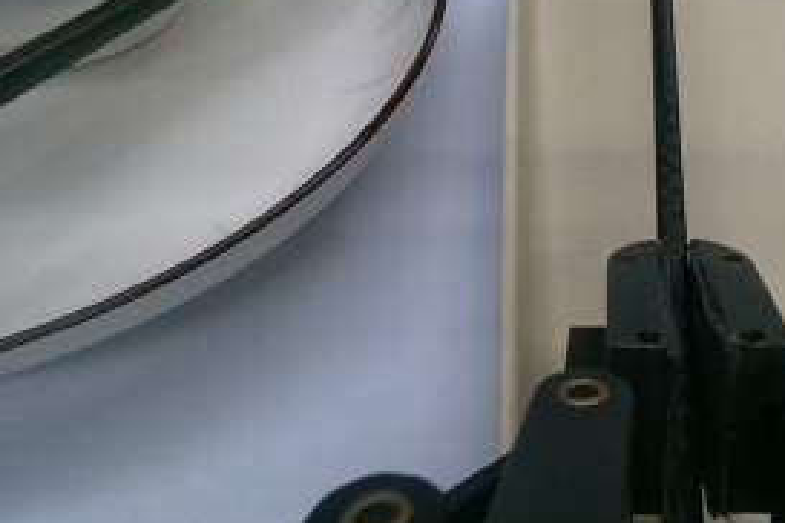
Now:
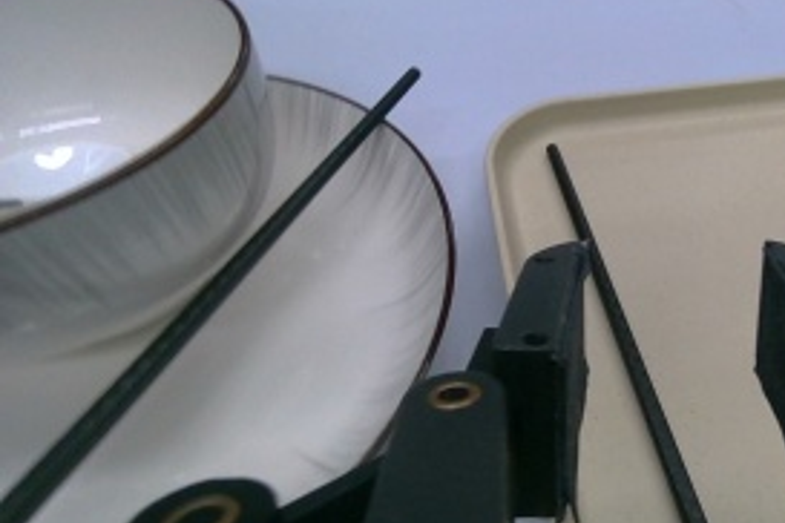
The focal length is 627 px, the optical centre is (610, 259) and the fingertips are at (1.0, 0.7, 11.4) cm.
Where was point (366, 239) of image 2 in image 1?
[354, 16]
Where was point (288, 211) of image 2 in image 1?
out of view
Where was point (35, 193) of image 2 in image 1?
out of view
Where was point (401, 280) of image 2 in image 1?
[376, 64]
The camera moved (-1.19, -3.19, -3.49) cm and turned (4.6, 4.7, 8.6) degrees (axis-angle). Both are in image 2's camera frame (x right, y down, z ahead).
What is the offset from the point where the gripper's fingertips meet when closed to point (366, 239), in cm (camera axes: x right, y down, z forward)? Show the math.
Same point in image 1: (354, 16)
Lens distortion: small
Corrected for the turn = (354, 16) rotated by (-4.6, -4.7, -8.6) degrees = (269, 109)
Shift in y = 109 - 239 = -130 px
Pixels from centre = 109 - 259 = -150 px
Depth = (focal length × move down - pixels from centre × move ahead) / shift = (627 × (-3.19) - (-150) × (-3.49)) / (-130) = (-2000.13 - 523.5) / (-130) = -2523.63 / (-130) = 19.4 cm
Right of the camera = (x - centre x) × depth / focal length = (366 - 610) × 19.4 / 627 = -7.5 cm
Down from the camera = (y - centre y) × depth / focal length = (239 - 259) × 19.4 / 627 = -0.6 cm
From the fingertips = (right, down, depth) - fingertips = (-7.5, -0.6, 19.4) - (1.0, 0.7, 11.4) = (-8.5, -1.3, 8.0) cm
Would the fingertips close on that exact spot? no
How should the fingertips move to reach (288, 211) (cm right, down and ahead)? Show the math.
Same point in image 1: out of view, so can't triangulate
Depth by eye ≈ 16.6 cm
Right of the camera = (x - centre x) × depth / focal length = (288 - 610) × 16.6 / 627 = -8.5 cm
Down from the camera = (y - centre y) × depth / focal length = (211 - 259) × 16.6 / 627 = -1.3 cm
From the fingertips = (right, down, depth) - fingertips = (-8.5, -1.3, 16.6) - (1.0, 0.7, 11.4) = (-9.5, -2.0, 5.2) cm
Would the fingertips close on that exact spot? no
